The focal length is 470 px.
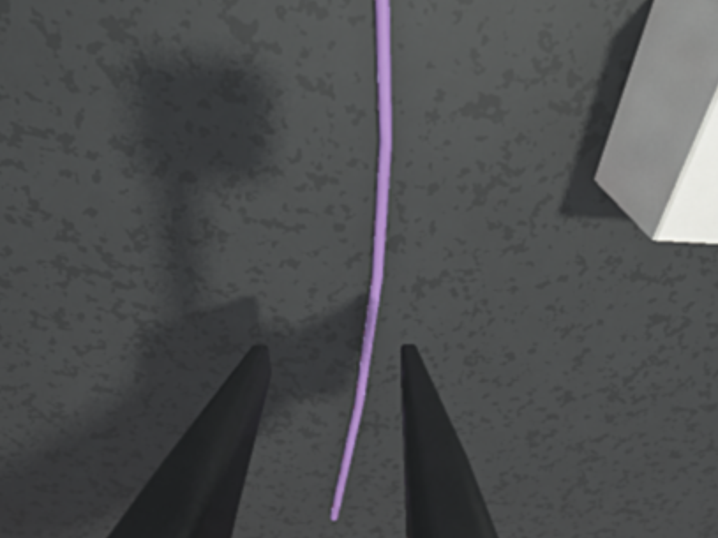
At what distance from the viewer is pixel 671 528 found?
0.303m

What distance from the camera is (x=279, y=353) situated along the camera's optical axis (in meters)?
0.213

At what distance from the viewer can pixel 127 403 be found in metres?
0.232

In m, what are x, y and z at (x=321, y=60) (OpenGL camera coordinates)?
(-0.011, 0.064, -0.139)

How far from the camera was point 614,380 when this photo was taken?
224 millimetres

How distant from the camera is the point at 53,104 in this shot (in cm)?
15.0

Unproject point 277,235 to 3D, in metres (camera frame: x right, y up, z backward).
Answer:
(-0.029, 0.013, -0.177)

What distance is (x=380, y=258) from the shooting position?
17.8 centimetres

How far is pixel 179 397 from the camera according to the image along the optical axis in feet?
0.754

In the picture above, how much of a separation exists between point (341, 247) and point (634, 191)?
0.332ft

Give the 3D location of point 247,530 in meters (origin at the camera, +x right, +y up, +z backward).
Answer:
(-0.061, -0.145, -0.297)

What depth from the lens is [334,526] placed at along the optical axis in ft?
0.971

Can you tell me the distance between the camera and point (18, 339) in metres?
0.209
